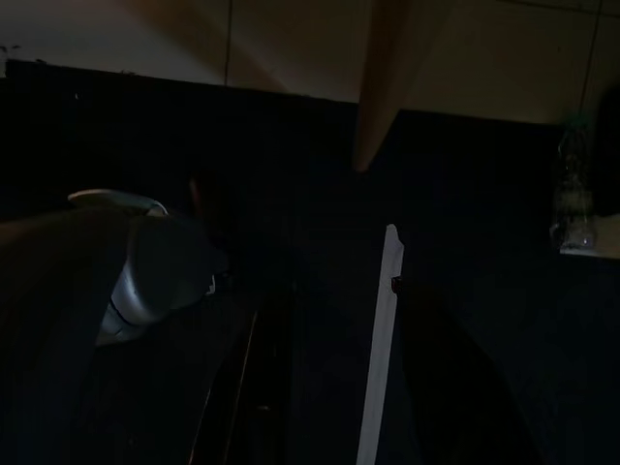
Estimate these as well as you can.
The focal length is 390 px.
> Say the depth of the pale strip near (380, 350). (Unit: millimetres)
650 millimetres
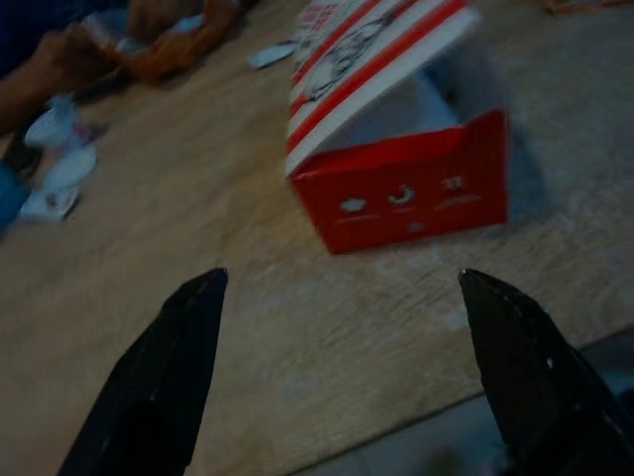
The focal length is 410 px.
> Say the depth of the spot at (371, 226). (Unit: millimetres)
234 millimetres
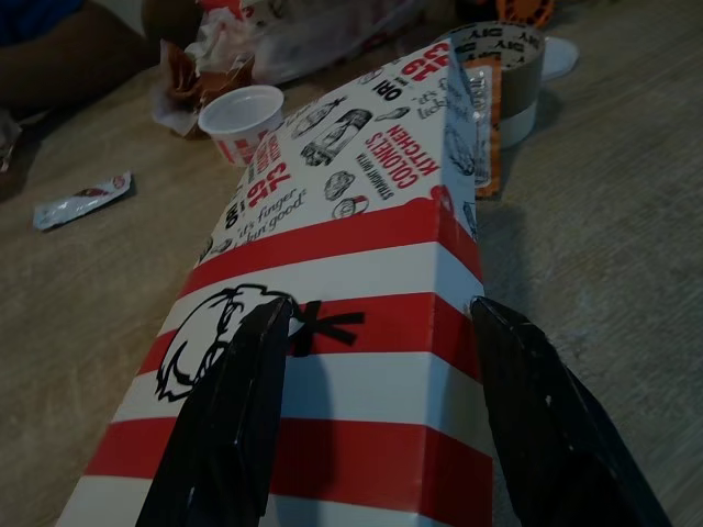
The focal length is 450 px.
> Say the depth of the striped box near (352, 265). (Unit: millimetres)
128 millimetres
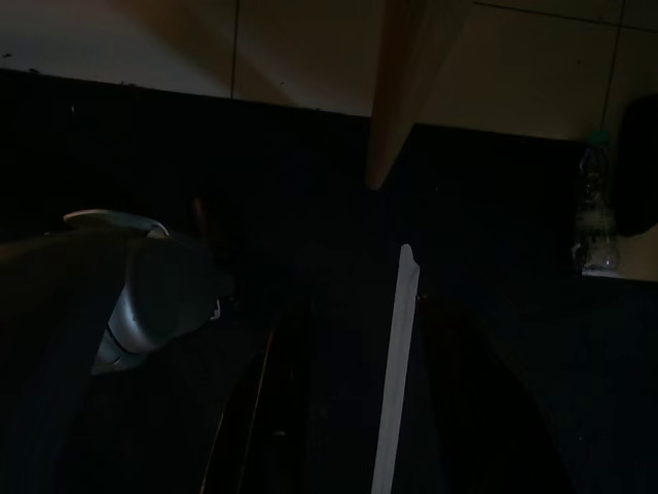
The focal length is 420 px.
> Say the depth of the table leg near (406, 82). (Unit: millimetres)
265 millimetres
